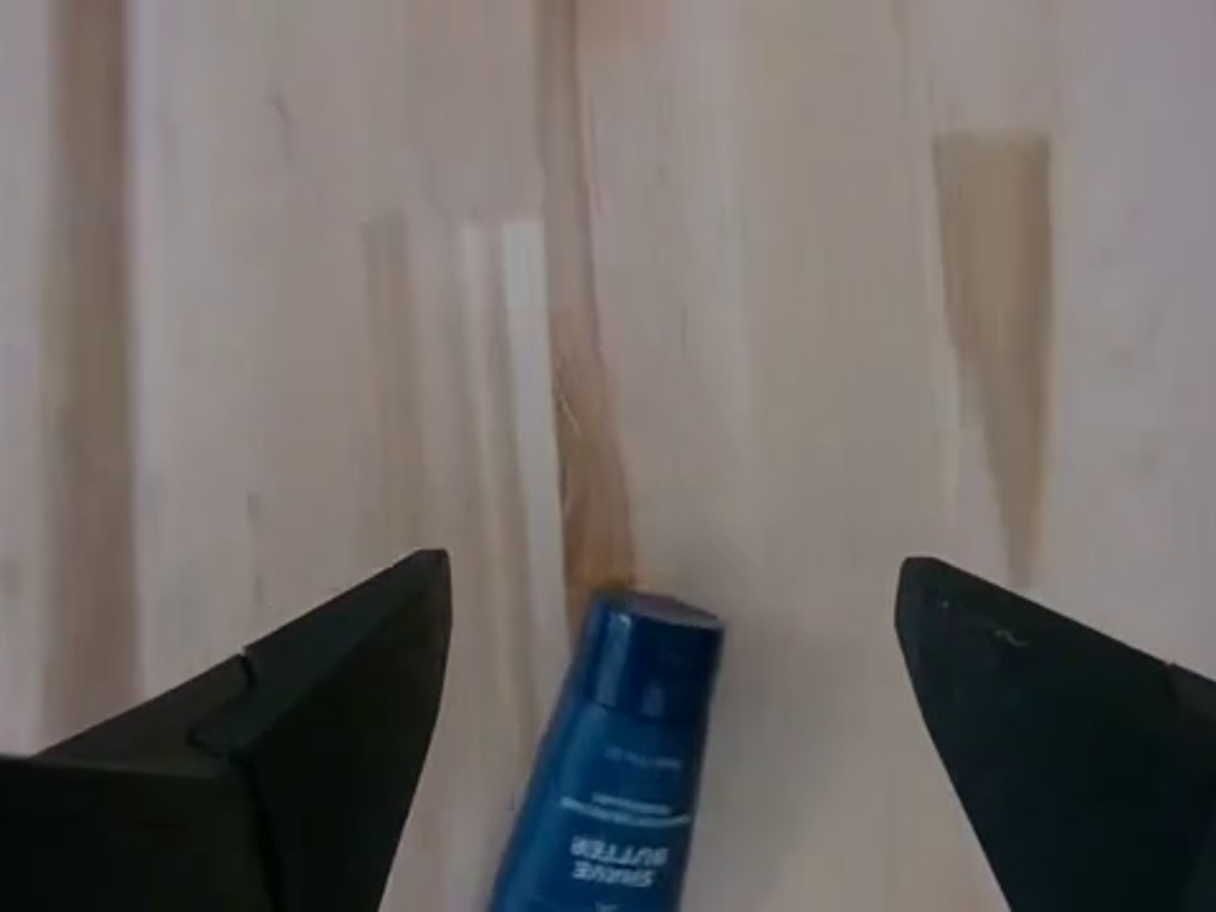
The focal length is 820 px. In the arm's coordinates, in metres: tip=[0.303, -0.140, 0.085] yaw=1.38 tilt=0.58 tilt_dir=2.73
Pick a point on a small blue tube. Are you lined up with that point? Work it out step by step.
Small blue tube: at (616, 756)
Spot straight below the gripper: (618, 618)
Gap right in the image ≈ 0.000 m
Gap up in the image ≈ -0.025 m
Image right, in the arm's axes = (cos(yaw), sin(yaw)) = (cos(1.38), sin(1.38)) = (0.190, 0.982)
Image up, in the arm's axes = (-sin(yaw), cos(yaw)) = (-0.982, 0.190)
Move = gap right * image right + gap up * image up = 0.000 * (0.190, 0.982) + (-0.025) * (-0.982, 0.190) = (0.025, -0.005) m
Target = tip + move = (0.303, -0.140) + (0.025, -0.005) = (0.328, -0.145) m
Length of the move = sqrt(0.025^2 + (-0.005)^2) = 0.025 m
Lined up (within 0.02 m)? 0.025 >= 0.02, so no
